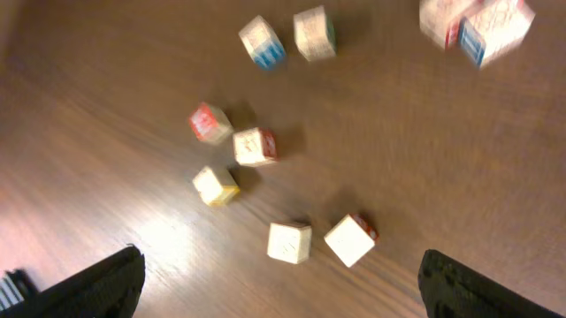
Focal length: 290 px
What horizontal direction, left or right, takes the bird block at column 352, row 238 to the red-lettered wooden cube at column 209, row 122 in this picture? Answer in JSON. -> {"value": "left"}
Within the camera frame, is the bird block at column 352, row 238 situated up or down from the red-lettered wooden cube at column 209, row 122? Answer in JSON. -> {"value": "down"}
